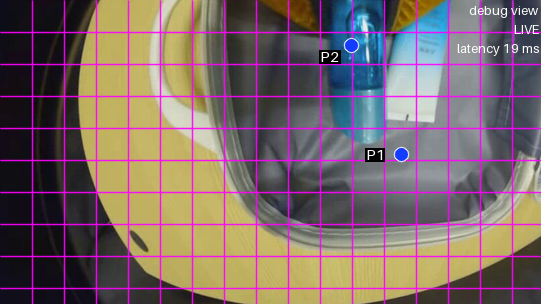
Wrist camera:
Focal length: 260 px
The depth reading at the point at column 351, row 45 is 126 millimeters.
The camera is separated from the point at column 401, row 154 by 197 millimeters.
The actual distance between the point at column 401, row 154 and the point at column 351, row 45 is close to 122 millimeters.
